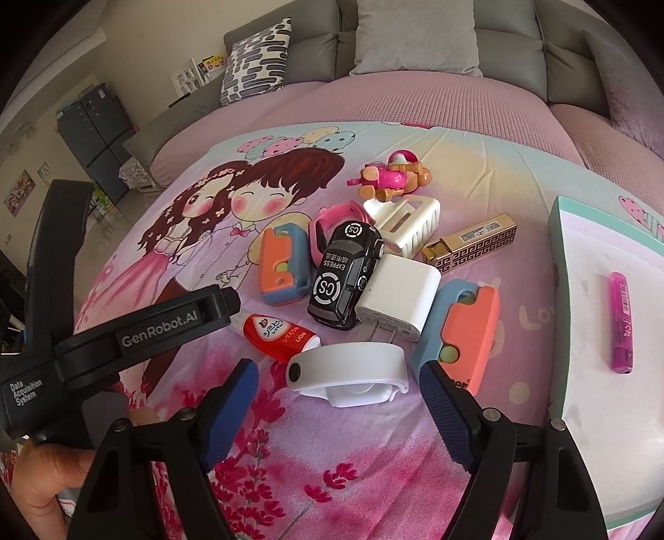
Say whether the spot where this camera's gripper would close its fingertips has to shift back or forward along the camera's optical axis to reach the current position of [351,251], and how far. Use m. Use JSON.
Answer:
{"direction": "forward", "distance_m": 0.027}

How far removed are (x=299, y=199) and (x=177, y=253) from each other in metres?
0.166

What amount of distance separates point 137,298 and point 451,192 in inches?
14.50

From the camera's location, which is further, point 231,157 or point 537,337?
point 231,157

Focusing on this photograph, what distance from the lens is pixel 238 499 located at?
4.55 inches

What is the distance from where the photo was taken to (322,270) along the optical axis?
0.157 m

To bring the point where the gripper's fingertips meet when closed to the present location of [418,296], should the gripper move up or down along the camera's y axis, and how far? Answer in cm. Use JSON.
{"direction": "up", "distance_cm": 3.5}

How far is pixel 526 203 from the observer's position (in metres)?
0.180

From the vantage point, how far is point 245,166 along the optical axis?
32.8cm

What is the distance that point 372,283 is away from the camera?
0.154 m

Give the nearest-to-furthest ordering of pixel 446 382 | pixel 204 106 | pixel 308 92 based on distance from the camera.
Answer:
pixel 446 382
pixel 308 92
pixel 204 106

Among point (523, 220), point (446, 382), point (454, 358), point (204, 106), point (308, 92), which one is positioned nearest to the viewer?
point (446, 382)

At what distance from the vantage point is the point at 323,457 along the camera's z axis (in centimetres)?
12.6

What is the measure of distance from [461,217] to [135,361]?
0.237 metres

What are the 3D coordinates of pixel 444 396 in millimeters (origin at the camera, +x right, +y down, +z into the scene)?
(40, 38, 83)

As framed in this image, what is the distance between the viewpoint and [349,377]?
4.27 inches

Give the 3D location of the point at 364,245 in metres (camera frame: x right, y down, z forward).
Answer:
(0.018, -0.030, 0.160)

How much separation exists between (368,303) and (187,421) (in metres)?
0.112

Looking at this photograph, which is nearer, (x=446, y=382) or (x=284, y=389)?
(x=446, y=382)

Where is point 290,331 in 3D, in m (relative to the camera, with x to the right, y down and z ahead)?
(-0.029, 0.023, 0.156)

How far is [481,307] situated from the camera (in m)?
0.132

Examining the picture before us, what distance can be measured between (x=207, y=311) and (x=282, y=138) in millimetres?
370

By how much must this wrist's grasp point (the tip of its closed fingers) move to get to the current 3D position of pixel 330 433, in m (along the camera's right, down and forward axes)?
(-0.005, 0.045, 0.004)

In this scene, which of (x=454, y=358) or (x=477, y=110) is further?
(x=477, y=110)

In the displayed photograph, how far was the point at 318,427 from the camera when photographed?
0.450ft

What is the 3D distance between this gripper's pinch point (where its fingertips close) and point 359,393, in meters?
0.026

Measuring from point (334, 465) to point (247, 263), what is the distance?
18.3 cm
